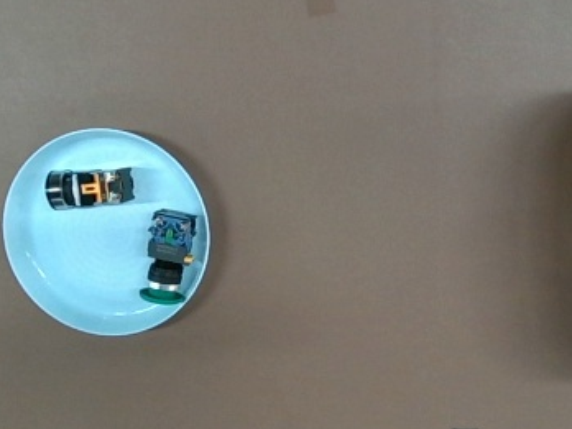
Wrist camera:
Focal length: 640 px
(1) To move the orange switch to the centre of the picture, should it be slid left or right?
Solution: right
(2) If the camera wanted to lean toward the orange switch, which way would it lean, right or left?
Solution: left
